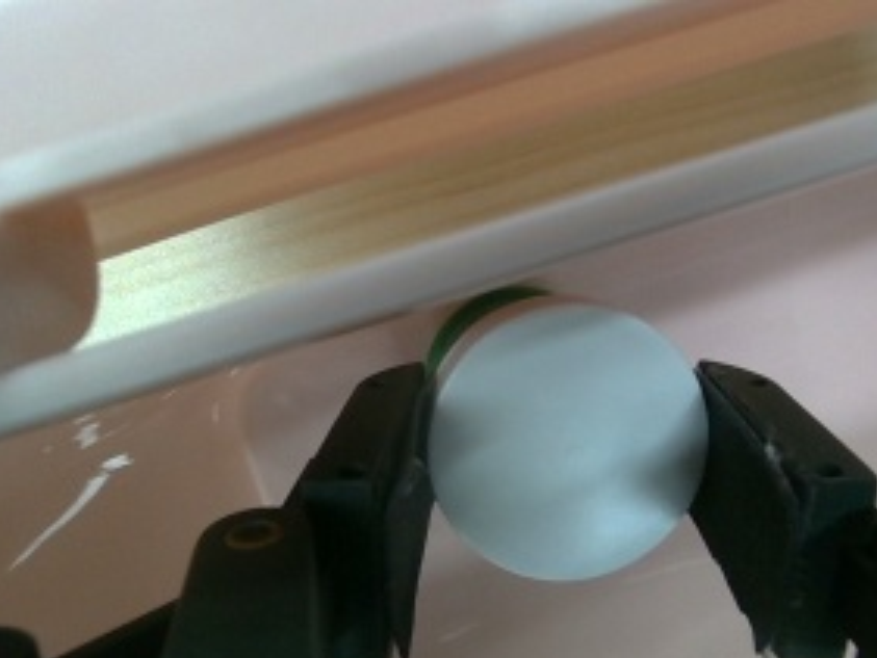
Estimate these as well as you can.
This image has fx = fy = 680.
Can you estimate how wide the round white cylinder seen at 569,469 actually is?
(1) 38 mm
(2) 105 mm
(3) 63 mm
1
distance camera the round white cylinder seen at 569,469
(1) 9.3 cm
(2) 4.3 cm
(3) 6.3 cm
1
